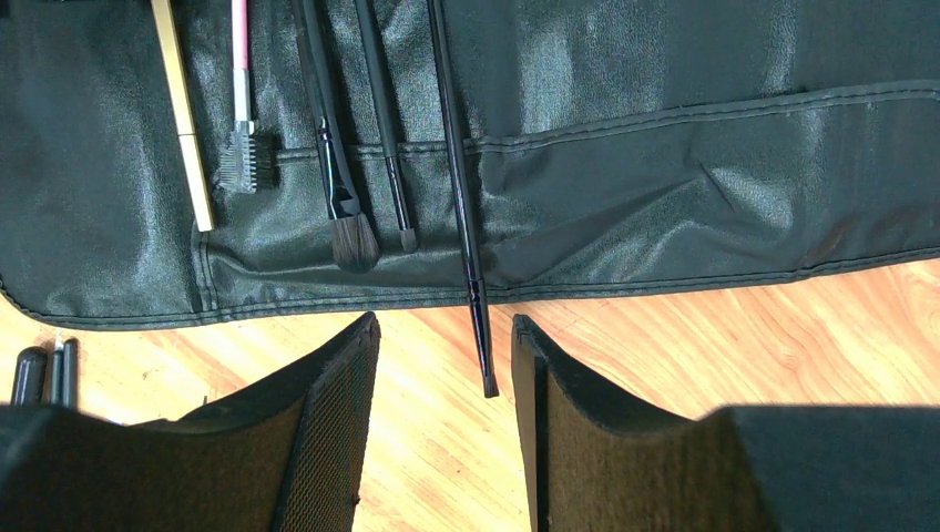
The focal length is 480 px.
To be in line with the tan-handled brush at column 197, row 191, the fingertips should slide 108 millimeters left.
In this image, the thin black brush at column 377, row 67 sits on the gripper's left.
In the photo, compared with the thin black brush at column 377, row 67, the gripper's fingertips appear lower.
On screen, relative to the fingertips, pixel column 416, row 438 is lower.
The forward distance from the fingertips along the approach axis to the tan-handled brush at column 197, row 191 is 71 millimeters.
